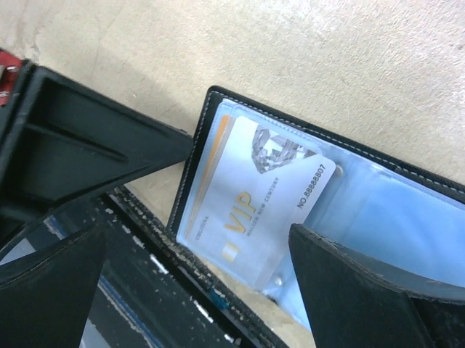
**how far to the card holder at column 400, row 214 from the fingertips
No need to be exact. Say it as you would aloud.**
nine centimetres

